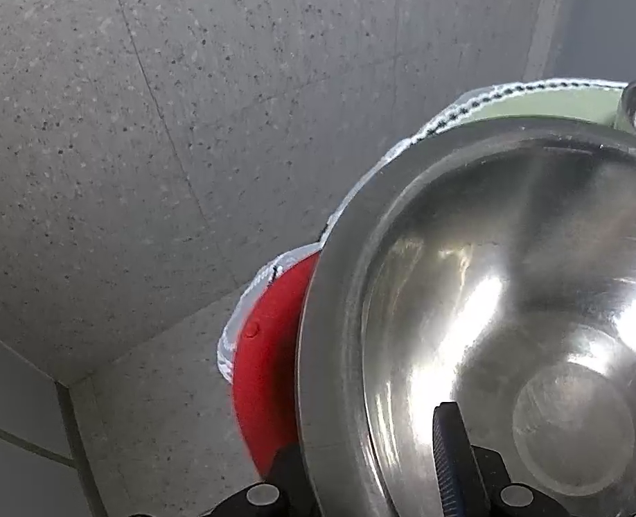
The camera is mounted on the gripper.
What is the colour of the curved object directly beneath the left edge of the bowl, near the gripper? Bright red.
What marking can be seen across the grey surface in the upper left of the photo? The surface is covered with small speckles.
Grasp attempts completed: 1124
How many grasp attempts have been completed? 1124 grasp attempts.
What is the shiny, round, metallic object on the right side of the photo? It is a metal bowl.
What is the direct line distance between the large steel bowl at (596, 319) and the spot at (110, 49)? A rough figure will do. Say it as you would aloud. Seventy-nine centimetres
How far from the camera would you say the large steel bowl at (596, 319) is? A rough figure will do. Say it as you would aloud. Seventeen centimetres
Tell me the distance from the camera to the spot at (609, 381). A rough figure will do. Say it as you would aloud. Sixteen centimetres
